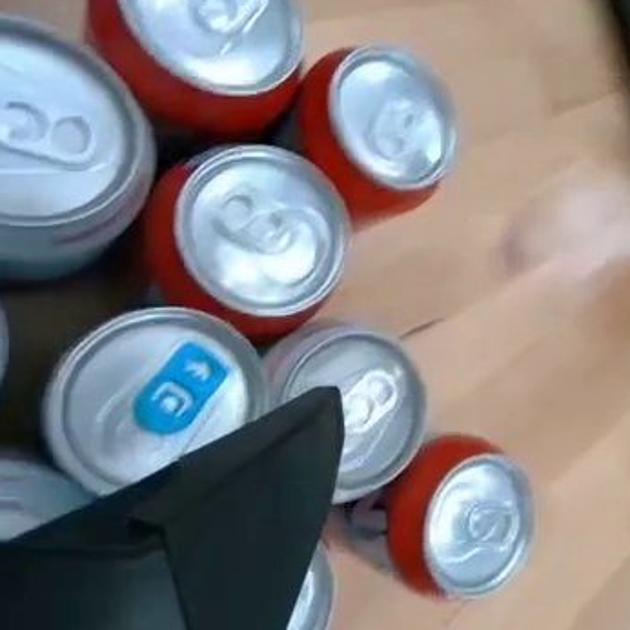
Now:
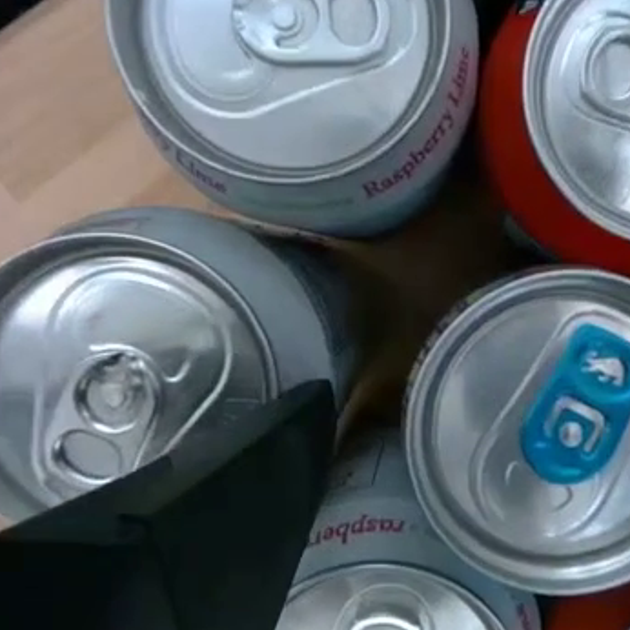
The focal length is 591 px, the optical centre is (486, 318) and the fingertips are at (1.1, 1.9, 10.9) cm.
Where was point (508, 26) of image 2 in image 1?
[173, 173]
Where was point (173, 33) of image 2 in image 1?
out of view
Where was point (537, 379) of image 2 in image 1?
[152, 369]
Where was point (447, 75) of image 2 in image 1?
[130, 187]
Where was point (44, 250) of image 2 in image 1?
out of view
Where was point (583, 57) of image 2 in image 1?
[218, 200]
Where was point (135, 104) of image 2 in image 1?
out of view
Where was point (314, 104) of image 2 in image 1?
[27, 179]
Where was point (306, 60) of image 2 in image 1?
[27, 152]
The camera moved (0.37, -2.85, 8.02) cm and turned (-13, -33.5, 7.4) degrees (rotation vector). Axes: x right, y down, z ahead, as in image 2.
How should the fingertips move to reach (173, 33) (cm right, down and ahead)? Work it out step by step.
Match in image 1: out of view, so can't triangulate
Estimated depth ≈ 9.0 cm
Right of the camera = (x - centre x) * depth / focal length = (173 - 486) * 9.0 / 591 = -4.8 cm
Down from the camera = (y - centre y) * depth / focal length = (33 - 318) * 9.0 / 591 = -4.3 cm
Offset = (right, down, depth) - fingertips = (-4.8, -4.3, 9.0) - (1.1, 1.9, 10.9) = (-5.9, -6.2, -1.9) cm
Between the fingers? no
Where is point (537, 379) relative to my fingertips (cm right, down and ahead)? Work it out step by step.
Match in image 1: (152, 369)
Lens distortion: small
Corrected for the turn = (152, 369) rotated by (13, 33.5, -7.4) degrees = (527, 249)
Shift in y = 249 - 379 = -130 px
Pixels from centre = 249 - 318 = -69 px
Depth = (focal length * move down - pixels from centre * move ahead) / shift = (591 * (-2.85) - (-69) * 8.02) / (-130) = (-1684.35 - (-553.38)) / (-130) = -1130.97 / (-130) = 8.7 cm
Right of the camera = (x - centre x) * depth / focal length = (537 - 486) * 8.7 / 591 = 0.8 cm
Down from the camera = (y - centre y) * depth / focal length = (379 - 318) * 8.7 / 591 = 0.9 cm
Offset = (right, down, depth) - fingertips = (0.8, 0.9, 8.7) - (1.1, 1.9, 10.9) = (-0.3, -1.0, -2.2) cm
Between the fingers? maybe
